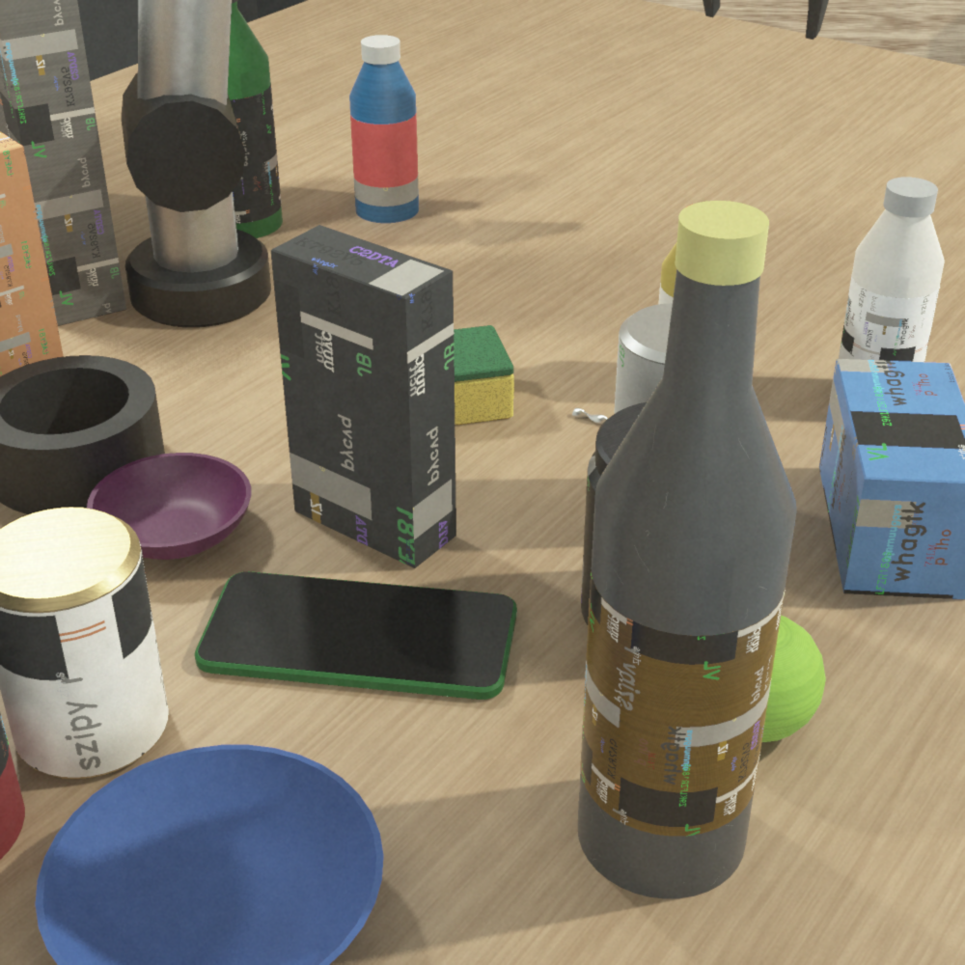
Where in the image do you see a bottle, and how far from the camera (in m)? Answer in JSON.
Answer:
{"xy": [687, 587], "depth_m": 0.531}

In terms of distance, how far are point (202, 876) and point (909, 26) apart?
341.2 cm

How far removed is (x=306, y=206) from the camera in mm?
1216

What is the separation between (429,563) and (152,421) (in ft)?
0.64

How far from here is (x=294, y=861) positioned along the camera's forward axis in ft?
2.10

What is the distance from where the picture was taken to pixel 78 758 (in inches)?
26.57

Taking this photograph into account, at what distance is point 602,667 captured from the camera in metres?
0.58

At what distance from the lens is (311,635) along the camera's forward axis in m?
0.76

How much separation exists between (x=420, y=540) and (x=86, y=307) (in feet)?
1.25

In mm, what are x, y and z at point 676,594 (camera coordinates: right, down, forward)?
(71, 41, 534)

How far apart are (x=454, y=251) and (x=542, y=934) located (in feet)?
2.13

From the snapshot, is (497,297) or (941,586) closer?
(941,586)

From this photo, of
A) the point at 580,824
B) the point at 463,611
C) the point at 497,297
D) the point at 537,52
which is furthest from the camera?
the point at 537,52

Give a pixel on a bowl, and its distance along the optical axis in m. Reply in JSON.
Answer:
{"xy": [212, 864], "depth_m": 0.641}

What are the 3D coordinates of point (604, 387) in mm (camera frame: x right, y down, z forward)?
(82, -64, 978)

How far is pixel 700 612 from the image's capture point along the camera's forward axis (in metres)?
0.54

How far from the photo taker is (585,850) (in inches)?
25.53

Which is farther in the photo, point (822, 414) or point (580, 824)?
point (822, 414)

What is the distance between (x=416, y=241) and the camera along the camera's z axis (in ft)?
3.81
